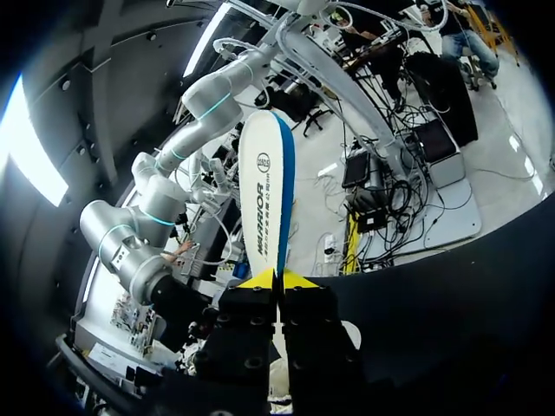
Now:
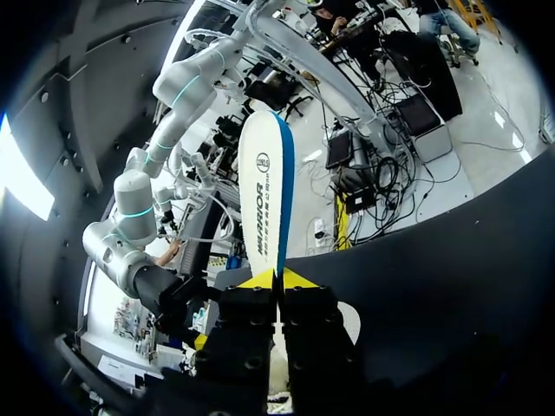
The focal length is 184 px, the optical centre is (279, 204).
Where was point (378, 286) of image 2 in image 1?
[380, 309]
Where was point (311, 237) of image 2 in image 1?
[321, 252]
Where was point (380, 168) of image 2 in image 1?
[394, 190]
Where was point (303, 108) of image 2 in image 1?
[322, 122]
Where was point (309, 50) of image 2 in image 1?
[334, 69]
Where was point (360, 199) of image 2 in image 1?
[372, 220]
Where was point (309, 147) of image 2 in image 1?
[325, 161]
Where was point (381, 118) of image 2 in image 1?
[399, 141]
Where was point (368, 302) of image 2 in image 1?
[370, 323]
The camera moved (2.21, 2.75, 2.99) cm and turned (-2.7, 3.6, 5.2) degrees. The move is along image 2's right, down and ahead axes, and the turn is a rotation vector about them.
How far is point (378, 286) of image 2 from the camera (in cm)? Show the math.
Same point in image 1: (380, 309)
Lens distortion: too large to triangulate
Depth by eye ≈ 21.1 cm
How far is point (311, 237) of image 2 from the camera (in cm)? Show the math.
Same point in image 1: (321, 252)
Lens distortion: small
Without the rotation = (321, 252) rotated by (2.7, -3.6, -5.2) degrees = (312, 239)
Parallax in y = 239 - 237 = 2 px, too small to triangulate
Depth by eye ≈ 146.1 cm
